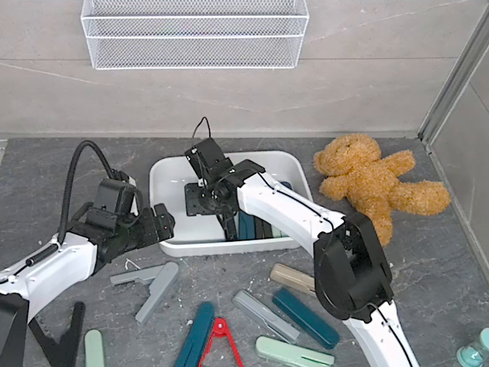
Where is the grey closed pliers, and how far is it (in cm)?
(282, 328), 86.5 cm
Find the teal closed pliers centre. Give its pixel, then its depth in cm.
(196, 344), 85.8 cm
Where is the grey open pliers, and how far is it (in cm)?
(163, 276), 95.3 cm
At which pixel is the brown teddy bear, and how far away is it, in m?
(355, 168), 1.070 m
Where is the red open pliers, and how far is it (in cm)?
(219, 329), 87.5 cm
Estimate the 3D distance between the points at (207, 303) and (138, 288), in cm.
14.7
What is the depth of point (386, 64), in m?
1.103
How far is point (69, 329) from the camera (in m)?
0.881
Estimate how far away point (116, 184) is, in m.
0.725
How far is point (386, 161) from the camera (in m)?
1.074
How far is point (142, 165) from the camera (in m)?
1.181
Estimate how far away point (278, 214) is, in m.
0.696
